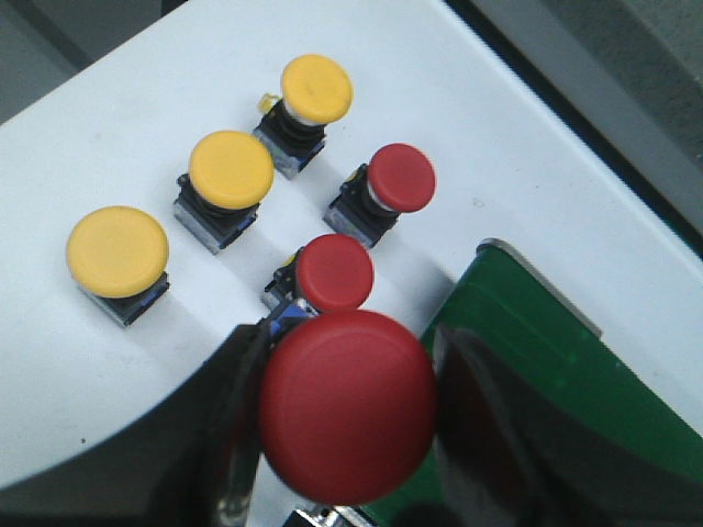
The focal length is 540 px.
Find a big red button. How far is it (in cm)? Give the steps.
Pixel: (347, 404)
Opposite edges: (347, 311), (347, 505)
Span in the image = 505 - 311 = 194 px
Real span ≈ 3.7 cm
Distance = focal length * real span / span in the image = 540 * 3.7 / 194 = 10.3 cm
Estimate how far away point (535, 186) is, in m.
0.406
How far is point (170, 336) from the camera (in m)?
0.286
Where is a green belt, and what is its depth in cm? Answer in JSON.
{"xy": [549, 362], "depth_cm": 28.2}
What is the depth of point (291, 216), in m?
0.331
